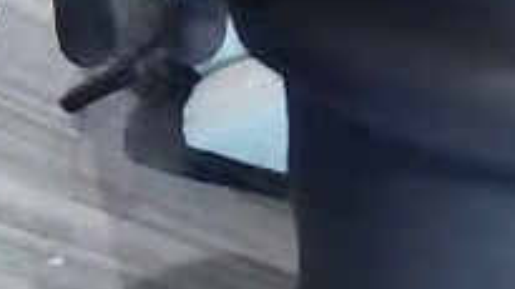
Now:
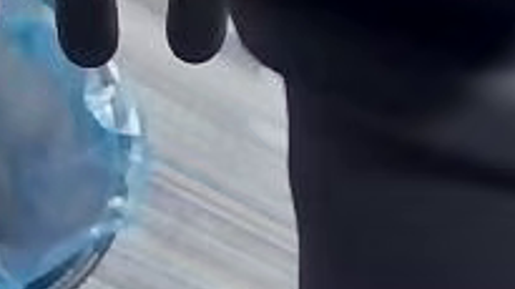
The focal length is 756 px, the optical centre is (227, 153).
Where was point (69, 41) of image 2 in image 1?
on the gripper
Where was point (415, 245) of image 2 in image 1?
on the gripper
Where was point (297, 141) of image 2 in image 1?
on the gripper
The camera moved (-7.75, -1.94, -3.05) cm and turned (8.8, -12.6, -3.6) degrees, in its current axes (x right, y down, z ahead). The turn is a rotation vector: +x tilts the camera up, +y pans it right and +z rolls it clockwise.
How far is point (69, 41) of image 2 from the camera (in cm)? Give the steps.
In image 1: it moves with the camera, so can't triangulate
Estimated depth: about 18.7 cm
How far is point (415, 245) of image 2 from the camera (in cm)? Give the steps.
In image 1: it moves with the camera, so can't triangulate
Estimated depth: about 6.4 cm
